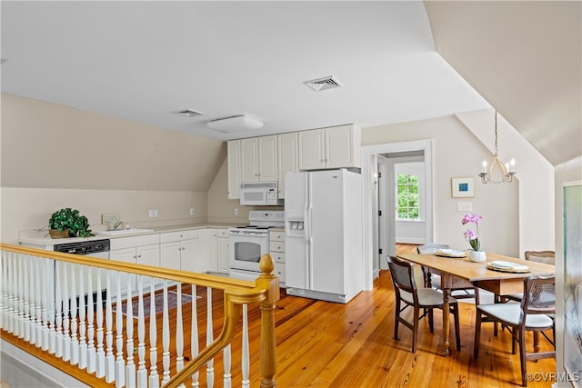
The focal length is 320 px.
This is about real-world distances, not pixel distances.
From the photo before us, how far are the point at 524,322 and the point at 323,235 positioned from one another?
226 cm

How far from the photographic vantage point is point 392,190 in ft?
20.9

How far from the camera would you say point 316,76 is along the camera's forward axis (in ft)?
8.79

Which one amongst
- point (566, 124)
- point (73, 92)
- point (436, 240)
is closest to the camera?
point (566, 124)

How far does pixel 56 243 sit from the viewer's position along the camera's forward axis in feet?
11.7

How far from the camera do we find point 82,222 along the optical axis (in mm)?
3982

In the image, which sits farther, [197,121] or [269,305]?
[197,121]

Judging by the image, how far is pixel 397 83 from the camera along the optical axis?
2.86 m

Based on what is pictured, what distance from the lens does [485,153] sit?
378 centimetres

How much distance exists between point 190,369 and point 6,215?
3561mm

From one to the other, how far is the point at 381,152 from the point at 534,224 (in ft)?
6.35

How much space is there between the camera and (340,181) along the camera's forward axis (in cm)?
403

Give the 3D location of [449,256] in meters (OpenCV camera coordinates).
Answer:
(1.62, 0.64, 3.24)

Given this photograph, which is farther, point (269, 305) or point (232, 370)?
point (232, 370)

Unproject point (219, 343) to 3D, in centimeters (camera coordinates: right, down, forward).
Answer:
(-36, 75, 160)

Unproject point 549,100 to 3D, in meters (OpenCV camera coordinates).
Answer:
(1.06, -0.38, 1.31)

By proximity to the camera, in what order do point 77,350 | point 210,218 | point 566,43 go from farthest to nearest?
point 210,218, point 77,350, point 566,43

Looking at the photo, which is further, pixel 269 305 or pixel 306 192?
pixel 306 192

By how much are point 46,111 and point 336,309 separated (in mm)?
3935

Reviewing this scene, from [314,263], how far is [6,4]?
12.0 feet

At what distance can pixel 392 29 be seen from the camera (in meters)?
1.95

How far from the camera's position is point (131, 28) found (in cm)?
191

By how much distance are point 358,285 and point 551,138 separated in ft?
10.7
